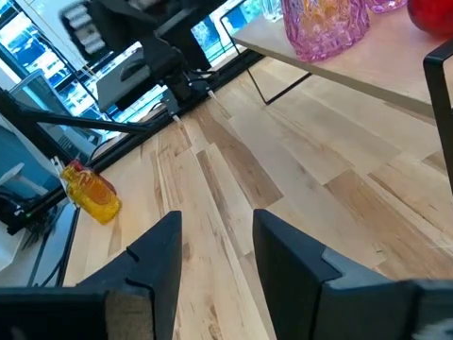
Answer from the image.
> After turning this image a quarter turn counterclockwise, is the pink vase at x=327, y=23 below or above the red vase at x=442, y=17?
Below
> Splitting the photo into two halves along a vertical line through the gripper, is the red vase at x=442, y=17 missing from the left or right part?
Left
